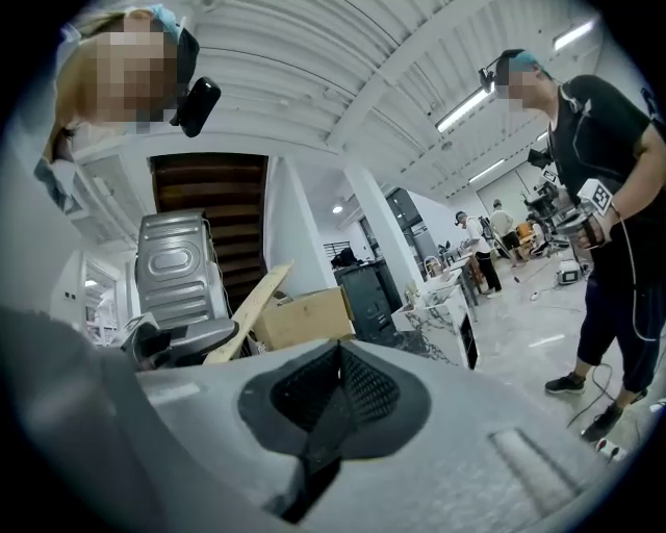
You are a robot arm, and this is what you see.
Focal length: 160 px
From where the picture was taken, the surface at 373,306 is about 163 centimetres away.
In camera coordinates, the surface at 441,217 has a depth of 543 centimetres.
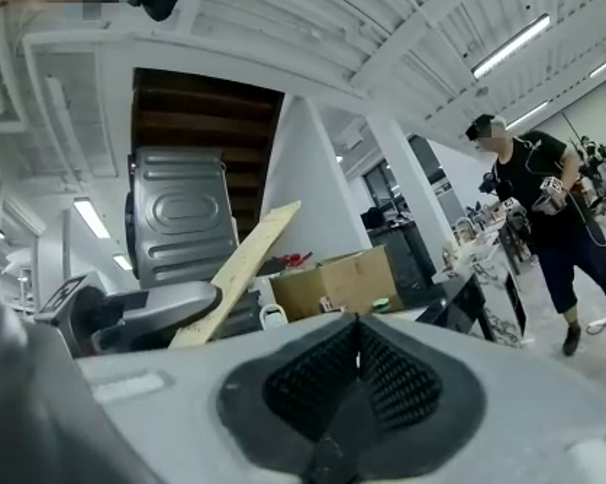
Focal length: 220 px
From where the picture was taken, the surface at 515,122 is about 310 centimetres away.
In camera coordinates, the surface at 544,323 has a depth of 118 centimetres.
